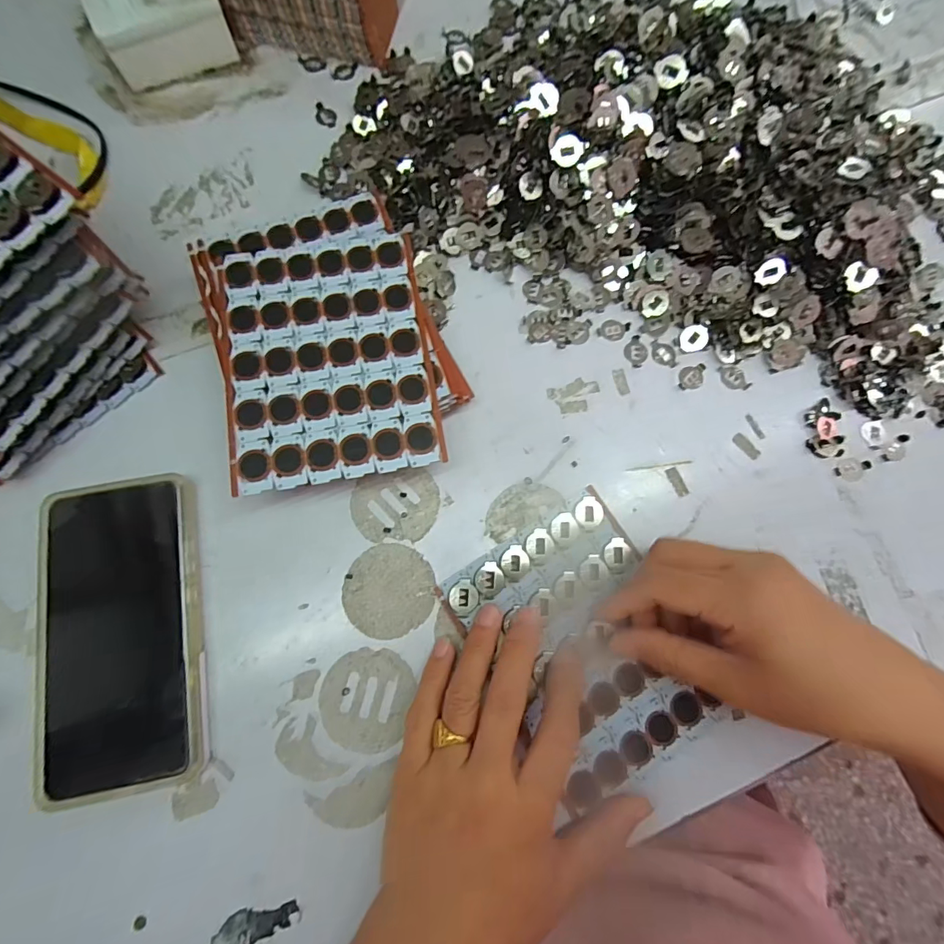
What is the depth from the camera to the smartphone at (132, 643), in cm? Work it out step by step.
Edge pixels: (111, 483), (121, 794)
True size across the view ≈ 17.4 cm
Size in pixels = √((121 − 111)² + (794 − 483)²) = 311 px
Focal length ≈ 460 px
Distance = focal length × true size / size in pixels = 460 × 17.4 / 311 = 25.7 cm
